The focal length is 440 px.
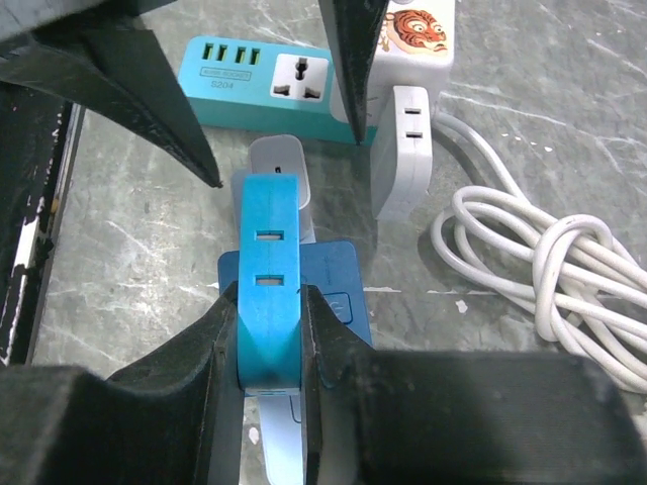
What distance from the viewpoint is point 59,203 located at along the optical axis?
0.913 feet

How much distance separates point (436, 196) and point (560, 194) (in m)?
0.082

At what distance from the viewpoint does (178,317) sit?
259 millimetres

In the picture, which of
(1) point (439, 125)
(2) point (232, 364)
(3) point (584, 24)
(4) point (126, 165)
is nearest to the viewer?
(2) point (232, 364)

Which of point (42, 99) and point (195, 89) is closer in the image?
point (195, 89)

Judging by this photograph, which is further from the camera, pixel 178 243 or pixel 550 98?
pixel 550 98

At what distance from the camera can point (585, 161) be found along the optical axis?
30.5cm

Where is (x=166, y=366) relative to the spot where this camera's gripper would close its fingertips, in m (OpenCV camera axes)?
(-0.013, 0.004, -0.072)

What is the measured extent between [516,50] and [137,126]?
0.291 metres

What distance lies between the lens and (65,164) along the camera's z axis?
0.940ft

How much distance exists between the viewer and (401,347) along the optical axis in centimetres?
26.1

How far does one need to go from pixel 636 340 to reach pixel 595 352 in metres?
0.024

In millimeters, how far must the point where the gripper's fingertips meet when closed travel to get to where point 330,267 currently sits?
41

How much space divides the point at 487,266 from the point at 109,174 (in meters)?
0.253

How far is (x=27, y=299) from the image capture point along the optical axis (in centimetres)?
25.8

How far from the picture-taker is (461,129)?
292 mm

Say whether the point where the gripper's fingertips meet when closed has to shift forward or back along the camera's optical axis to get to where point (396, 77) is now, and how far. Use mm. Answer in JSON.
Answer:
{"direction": "forward", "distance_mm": 71}

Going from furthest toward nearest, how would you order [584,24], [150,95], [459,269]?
[584,24] > [459,269] > [150,95]

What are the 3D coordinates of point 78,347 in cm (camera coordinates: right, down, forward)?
(-14.6, 6.2, 25.1)

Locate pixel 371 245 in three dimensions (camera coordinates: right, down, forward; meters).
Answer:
(0.030, 0.002, 0.280)

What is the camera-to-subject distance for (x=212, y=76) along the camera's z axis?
10.90 inches

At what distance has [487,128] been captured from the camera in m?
0.310

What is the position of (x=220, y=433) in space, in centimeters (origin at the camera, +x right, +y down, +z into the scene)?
(-1.9, 3.5, 7.9)

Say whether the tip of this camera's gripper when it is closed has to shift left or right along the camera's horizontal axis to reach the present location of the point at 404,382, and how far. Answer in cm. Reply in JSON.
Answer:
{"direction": "right", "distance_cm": 2.2}

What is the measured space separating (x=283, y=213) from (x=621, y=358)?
0.227 m

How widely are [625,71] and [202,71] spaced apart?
301 mm

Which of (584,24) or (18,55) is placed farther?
(584,24)
